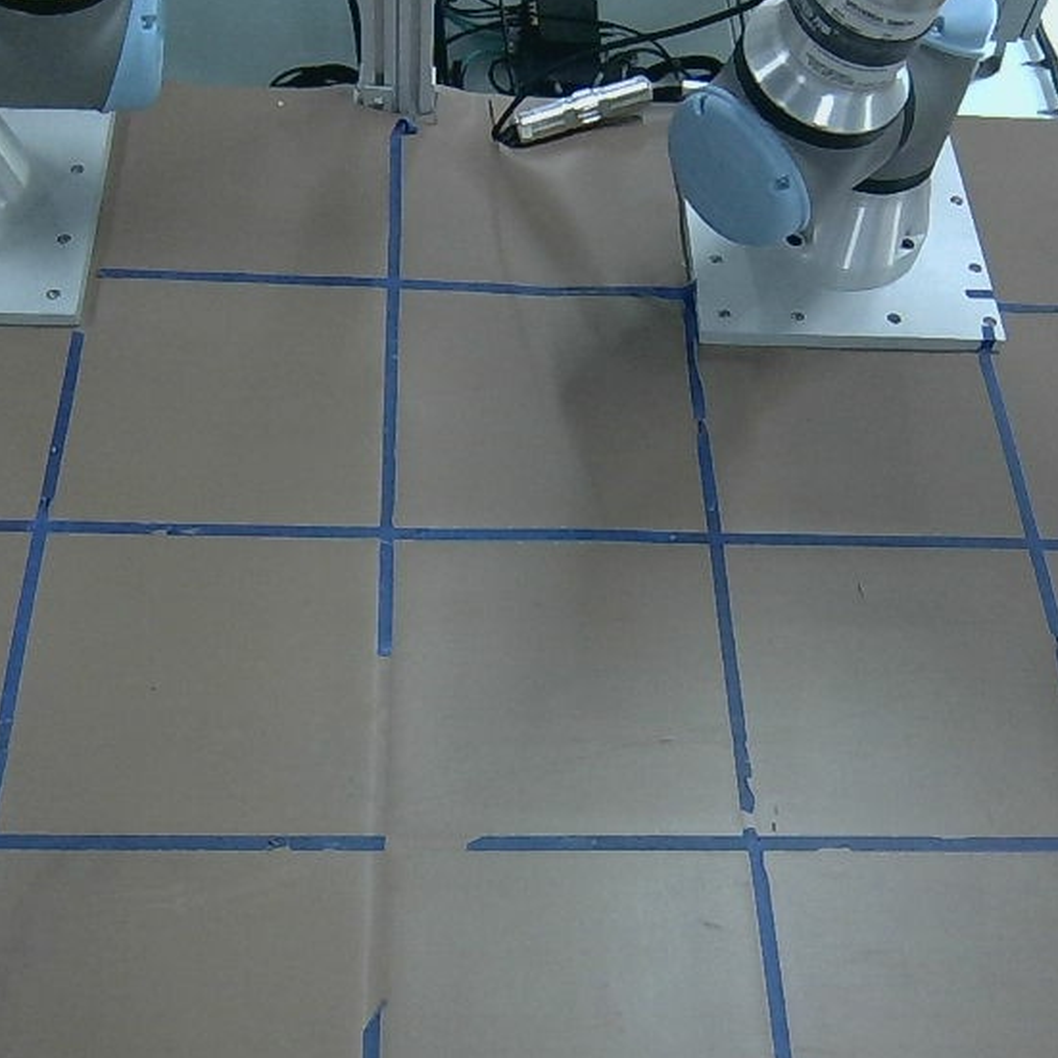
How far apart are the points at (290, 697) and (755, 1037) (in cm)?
36.9
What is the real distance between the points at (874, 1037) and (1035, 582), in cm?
37.1
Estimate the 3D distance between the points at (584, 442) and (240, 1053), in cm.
51.2
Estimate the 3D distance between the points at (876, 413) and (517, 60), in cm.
146.0
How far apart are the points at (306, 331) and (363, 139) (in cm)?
22.0
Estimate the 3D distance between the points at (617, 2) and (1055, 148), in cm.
132.9
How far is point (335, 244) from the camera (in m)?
1.106
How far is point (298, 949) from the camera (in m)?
0.817
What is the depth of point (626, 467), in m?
1.009
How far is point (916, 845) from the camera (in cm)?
86.8
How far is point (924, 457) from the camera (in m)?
1.031
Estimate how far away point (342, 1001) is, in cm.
80.2
